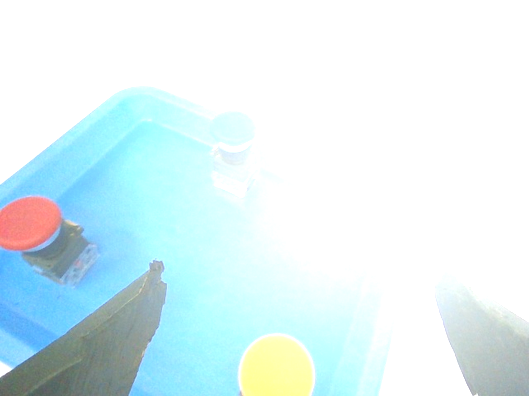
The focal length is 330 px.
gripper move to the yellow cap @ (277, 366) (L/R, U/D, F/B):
Left by 0.6 centimetres, down by 8.2 centimetres, forward by 2.7 centimetres.
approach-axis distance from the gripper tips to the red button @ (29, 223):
9.2 centimetres.
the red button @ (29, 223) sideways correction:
Left by 16.1 centimetres.
